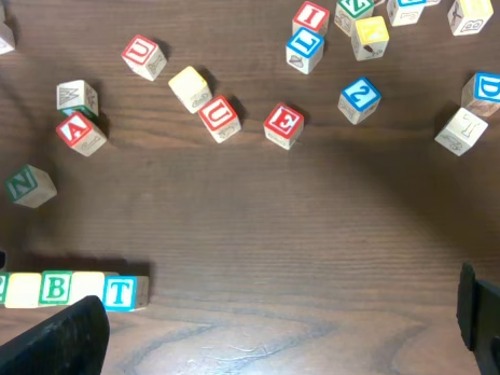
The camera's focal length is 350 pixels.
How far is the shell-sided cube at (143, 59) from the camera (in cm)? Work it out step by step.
True size ~ 3.9 cm
Edge pixels: (134, 72), (155, 43)
Size in pixels = sqrt((155 - 134)**2 + (72 - 43)**2) = 36 px
Distance from the camera = focal length * true size / size in pixels = 350 * 3.9 / 36 = 37.9 cm
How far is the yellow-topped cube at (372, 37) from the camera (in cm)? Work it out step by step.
True size ~ 3.8 cm
Edge pixels: (351, 42), (388, 34)
Size in pixels = sqrt((388 - 351)**2 + (42 - 34)**2) = 38 px
Distance from the camera = focal length * true size / size in pixels = 350 * 3.8 / 38 = 35.0 cm
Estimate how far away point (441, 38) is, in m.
0.39
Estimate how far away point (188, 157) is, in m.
0.37
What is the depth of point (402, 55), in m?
0.39
